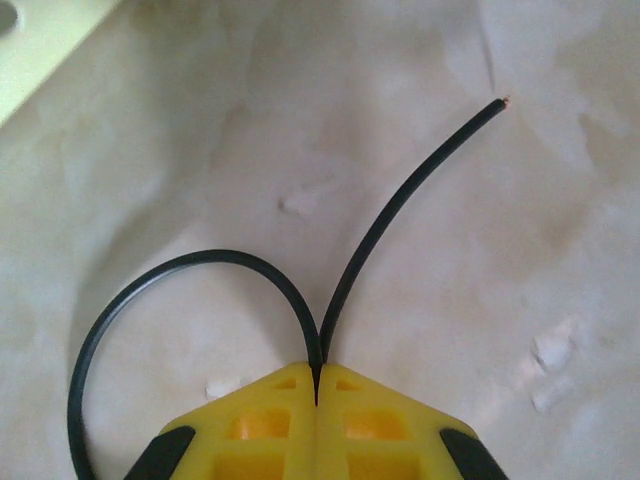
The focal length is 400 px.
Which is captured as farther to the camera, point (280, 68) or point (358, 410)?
point (280, 68)

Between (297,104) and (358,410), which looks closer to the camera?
(358,410)

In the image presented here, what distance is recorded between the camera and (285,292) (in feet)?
0.324

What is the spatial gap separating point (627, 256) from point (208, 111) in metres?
0.112

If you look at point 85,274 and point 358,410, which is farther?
point 85,274

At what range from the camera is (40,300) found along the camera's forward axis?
10.1 cm

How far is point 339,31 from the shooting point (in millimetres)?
103

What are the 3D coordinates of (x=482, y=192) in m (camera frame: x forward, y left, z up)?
(0.099, -0.043, 0.013)

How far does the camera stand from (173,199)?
102mm

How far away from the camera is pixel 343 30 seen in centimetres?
10.3

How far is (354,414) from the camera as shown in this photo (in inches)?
2.81

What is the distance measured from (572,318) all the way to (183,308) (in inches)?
3.82

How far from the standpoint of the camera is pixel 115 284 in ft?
0.331

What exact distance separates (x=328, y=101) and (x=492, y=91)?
0.042 m

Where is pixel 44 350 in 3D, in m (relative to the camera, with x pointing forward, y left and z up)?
(0.101, 0.070, -0.028)

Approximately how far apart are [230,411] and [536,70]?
109 mm

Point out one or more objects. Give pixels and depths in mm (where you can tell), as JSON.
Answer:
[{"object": "table", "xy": [520, 301], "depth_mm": 97}, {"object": "loose black cable", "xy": [396, 202]}]

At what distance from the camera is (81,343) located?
100mm
